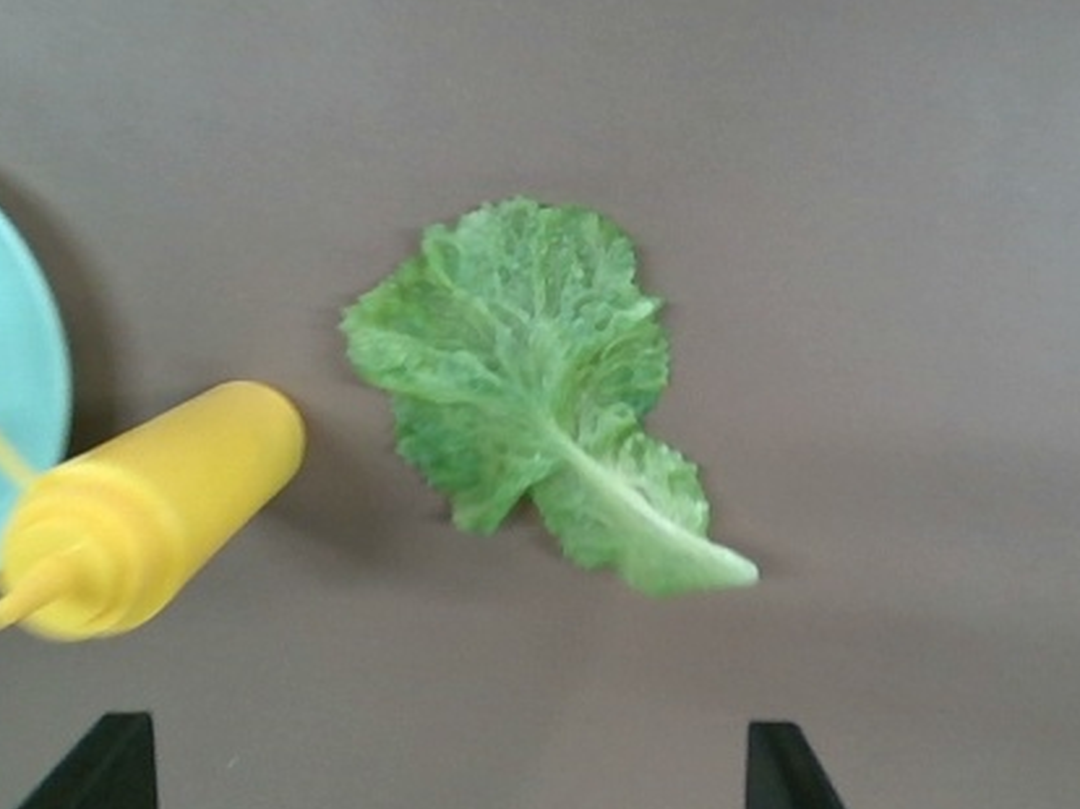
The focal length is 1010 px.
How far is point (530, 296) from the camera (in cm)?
37.2
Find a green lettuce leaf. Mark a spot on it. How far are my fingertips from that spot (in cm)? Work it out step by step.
Where the fingertips would meet: pixel (459, 743), depth ~ 16.4 cm
Green lettuce leaf: pixel (515, 343), depth ~ 37.0 cm
Forward = object depth - fingertip depth = 37.0 - 16.4 = 20.6 cm
Right of the fingertips ~ 0.7 cm
Down from the fingertips ~ -7.1 cm
Straight-line distance = sqrt(forward**2 + right**2 + down**2) = sqrt(20.6**2 + 0.7**2 + (-7.1)**2) = 21.8 cm
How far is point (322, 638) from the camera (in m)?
0.412
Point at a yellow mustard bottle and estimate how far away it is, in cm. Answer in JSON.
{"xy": [105, 538], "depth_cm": 25.2}
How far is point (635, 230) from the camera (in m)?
0.382
